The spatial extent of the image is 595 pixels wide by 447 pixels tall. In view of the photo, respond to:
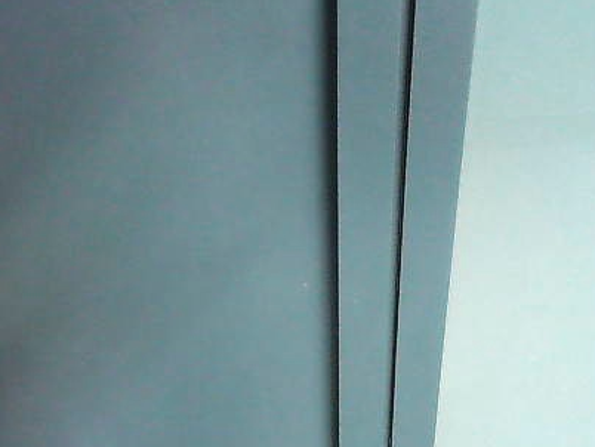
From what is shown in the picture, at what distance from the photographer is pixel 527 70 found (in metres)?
0.30

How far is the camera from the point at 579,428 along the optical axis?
396 mm

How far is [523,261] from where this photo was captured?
0.35m

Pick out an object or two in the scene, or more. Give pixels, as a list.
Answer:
- grey door panel (105, 210)

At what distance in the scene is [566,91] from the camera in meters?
0.30

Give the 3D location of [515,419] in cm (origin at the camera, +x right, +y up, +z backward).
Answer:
(12.9, -11.6, -39.3)

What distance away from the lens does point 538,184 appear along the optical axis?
0.33m

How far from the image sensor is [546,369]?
1.230 feet

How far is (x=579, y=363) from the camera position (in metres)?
0.37

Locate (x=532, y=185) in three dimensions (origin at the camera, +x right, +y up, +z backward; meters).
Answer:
(0.112, 0.018, -0.326)

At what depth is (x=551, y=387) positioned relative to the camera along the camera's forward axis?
379 millimetres
